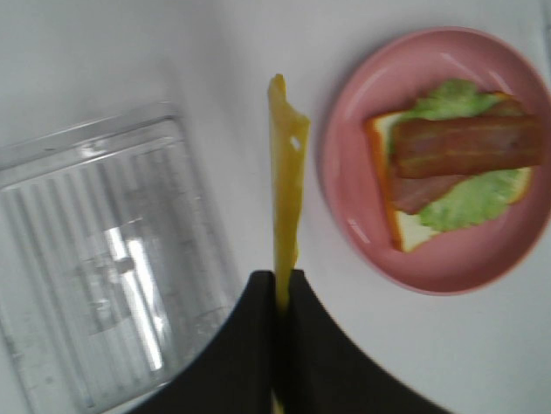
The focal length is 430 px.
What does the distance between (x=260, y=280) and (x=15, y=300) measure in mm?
256

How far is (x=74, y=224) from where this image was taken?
30.2 cm

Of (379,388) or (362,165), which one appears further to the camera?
(362,165)

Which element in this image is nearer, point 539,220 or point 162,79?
point 162,79

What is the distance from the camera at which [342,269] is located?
35.0cm

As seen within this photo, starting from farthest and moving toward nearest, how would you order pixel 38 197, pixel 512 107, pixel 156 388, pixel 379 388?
pixel 512 107, pixel 156 388, pixel 38 197, pixel 379 388

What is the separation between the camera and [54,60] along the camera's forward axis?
0.295 m

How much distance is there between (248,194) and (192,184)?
1.68 inches

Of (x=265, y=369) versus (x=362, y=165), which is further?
(x=362, y=165)

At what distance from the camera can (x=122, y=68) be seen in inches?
11.99

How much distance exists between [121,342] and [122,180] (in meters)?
0.115

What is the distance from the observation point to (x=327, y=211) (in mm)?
344

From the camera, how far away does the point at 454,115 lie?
33.4cm

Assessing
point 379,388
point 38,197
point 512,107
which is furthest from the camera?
point 512,107

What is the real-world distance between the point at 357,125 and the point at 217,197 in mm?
124

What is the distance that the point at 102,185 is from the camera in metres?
0.305

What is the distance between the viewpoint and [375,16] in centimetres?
34.3

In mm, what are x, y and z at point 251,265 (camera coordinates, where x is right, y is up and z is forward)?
(-19, -44, 333)

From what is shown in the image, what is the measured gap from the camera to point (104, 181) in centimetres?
30.5

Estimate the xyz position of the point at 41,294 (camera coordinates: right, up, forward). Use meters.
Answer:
(-0.159, -0.059, 0.298)

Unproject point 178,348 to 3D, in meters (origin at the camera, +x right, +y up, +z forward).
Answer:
(-0.071, -0.103, 0.322)

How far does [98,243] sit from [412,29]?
0.296 meters

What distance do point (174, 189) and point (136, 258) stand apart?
0.055m
